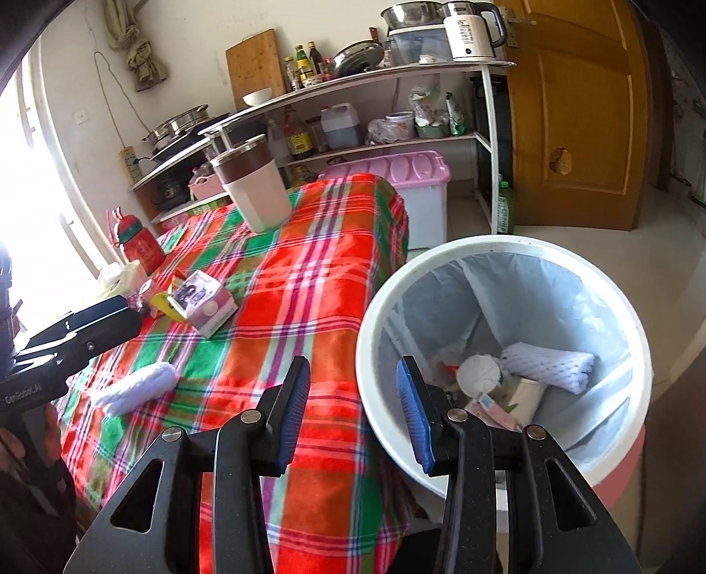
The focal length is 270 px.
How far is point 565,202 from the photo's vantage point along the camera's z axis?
86.8cm

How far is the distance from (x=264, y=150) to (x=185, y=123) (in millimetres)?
1119

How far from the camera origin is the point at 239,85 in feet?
3.27

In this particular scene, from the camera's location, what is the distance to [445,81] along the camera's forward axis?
34.43 inches

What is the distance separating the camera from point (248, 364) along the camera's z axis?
212mm

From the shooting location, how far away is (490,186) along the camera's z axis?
3.370ft

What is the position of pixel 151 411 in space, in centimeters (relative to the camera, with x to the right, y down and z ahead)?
(-19.1, 11.0, 19.2)

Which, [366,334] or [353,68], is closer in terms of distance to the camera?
[366,334]

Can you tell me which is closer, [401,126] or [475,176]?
[401,126]

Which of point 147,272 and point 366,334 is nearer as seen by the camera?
point 366,334

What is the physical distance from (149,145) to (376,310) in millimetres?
1749

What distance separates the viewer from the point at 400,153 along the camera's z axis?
1.09 metres

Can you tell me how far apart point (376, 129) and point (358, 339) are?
1129 millimetres

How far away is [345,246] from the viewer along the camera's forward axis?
0.29 metres

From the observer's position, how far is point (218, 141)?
872mm

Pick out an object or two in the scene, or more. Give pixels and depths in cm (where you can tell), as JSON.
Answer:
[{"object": "white bin", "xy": [486, 247], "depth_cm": 24.5}, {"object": "pink-lidded box", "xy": [415, 176], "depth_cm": 86.5}, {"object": "foam roll", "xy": [137, 389], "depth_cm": 18.4}, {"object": "foam net", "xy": [547, 362]}]

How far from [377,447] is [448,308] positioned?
6.65 inches

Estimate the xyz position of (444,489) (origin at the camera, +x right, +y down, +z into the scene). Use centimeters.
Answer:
(4.8, 9.9, 10.8)
